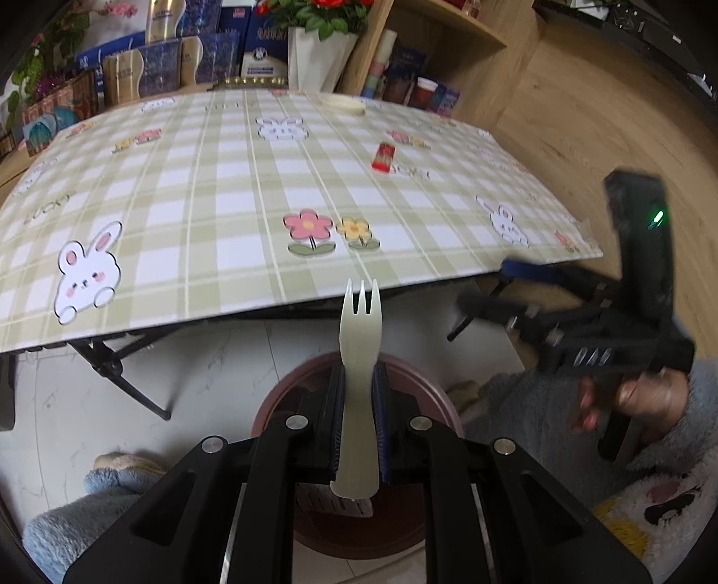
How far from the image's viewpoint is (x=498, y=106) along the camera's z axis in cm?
68.1

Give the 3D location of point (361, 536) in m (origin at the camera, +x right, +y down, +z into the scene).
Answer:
(0.006, 0.290, 0.245)

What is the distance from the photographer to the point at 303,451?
68 mm

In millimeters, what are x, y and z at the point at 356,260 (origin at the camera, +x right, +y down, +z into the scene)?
(0, -30, 216)

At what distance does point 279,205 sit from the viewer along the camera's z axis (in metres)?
0.230

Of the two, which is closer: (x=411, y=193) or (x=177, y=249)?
(x=177, y=249)

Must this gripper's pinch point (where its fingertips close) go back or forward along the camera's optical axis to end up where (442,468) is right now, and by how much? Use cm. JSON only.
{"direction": "back", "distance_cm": 7.4}

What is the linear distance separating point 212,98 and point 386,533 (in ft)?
2.479

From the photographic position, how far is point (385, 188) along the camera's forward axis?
0.964 ft

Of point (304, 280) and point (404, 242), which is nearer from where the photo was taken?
point (304, 280)

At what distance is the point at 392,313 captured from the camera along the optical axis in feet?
2.729

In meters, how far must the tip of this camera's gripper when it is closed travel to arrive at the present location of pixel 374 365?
0.009

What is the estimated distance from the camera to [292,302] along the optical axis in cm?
17.9

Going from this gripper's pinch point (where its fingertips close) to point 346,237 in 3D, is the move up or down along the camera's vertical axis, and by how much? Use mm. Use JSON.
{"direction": "up", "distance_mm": 86}

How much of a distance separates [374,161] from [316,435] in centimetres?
32.0

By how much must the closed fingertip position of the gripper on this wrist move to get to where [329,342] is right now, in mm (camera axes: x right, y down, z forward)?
(-73, 80, 590)

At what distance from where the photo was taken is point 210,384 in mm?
566

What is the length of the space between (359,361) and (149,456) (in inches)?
25.02

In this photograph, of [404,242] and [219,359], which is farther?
[219,359]

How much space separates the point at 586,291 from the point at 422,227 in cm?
17.0

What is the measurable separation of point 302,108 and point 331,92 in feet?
0.920

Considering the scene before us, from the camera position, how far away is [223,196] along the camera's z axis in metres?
0.220

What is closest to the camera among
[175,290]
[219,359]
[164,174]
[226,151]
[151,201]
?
[175,290]

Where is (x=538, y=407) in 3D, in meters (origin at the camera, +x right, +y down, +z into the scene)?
(0.263, 0.157, 0.314)

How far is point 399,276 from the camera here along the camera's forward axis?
0.717 ft

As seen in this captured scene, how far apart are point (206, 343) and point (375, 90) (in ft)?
2.718

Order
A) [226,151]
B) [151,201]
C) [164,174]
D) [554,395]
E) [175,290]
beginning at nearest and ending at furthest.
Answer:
[175,290], [151,201], [164,174], [226,151], [554,395]
